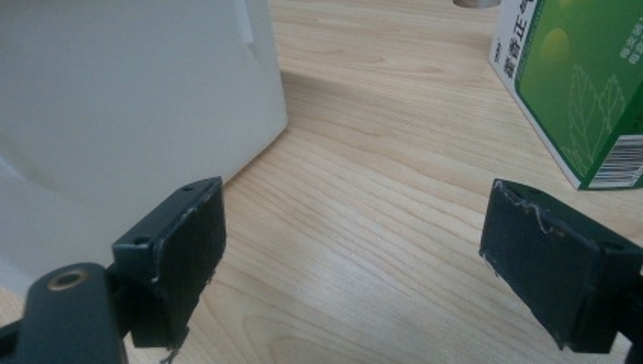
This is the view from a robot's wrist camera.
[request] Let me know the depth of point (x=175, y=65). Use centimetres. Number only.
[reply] 13.4
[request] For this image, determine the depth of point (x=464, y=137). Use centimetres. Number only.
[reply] 19.7
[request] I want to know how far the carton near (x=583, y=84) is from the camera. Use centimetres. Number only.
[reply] 14.9
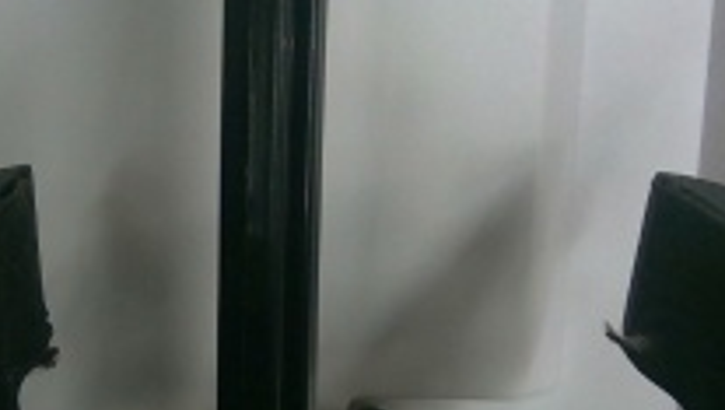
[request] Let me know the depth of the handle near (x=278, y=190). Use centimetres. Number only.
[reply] 7.5
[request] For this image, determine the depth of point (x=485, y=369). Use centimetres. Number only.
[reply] 13.1
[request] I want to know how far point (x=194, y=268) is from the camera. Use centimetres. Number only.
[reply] 12.3
